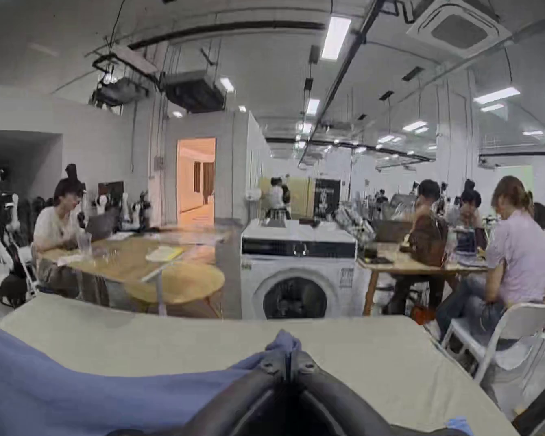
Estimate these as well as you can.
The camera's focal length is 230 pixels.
**Compute the depth of point (147, 208) in camera coordinates. Roughly is fine.**
11 feet

**Judging by depth only, is point (309, 79) nearer to the viewer than point (474, 172)?**
Nope

**How much distance separates the camera from point (409, 125)? Roughly is fine.**
21 feet

**What depth does the camera see point (278, 122) at? Roughly is fine.**
25 feet

